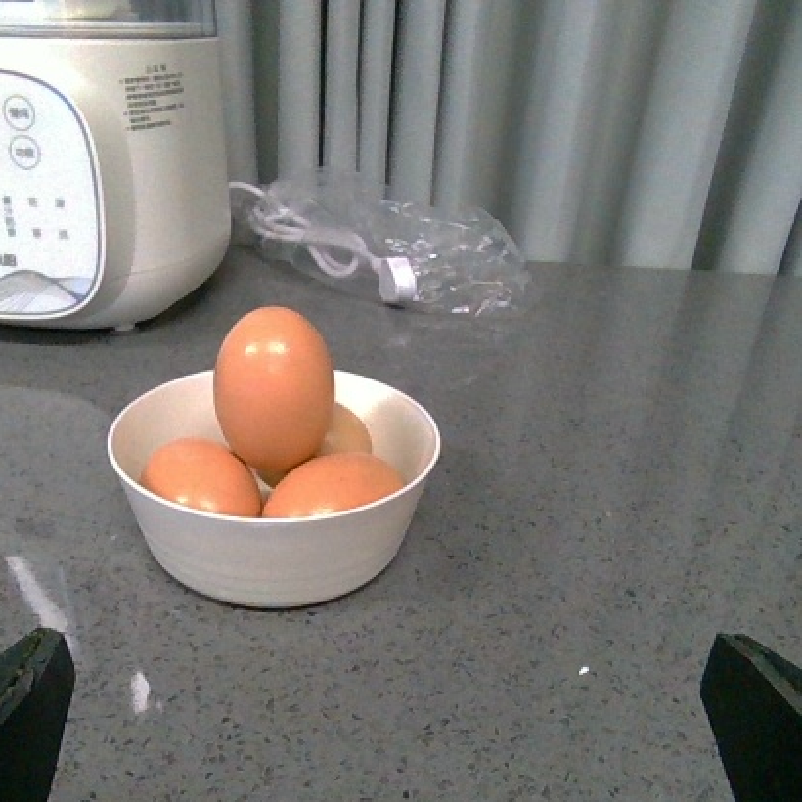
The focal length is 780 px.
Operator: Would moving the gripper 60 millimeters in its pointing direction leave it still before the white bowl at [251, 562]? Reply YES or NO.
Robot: YES
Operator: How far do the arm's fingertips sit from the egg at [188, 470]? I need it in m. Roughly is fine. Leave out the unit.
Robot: 0.18
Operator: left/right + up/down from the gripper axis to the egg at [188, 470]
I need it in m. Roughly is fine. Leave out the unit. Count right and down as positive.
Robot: [-0.05, 0.06]
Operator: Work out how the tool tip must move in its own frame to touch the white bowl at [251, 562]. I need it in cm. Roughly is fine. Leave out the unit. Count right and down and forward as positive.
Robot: [-3, 8, 13]
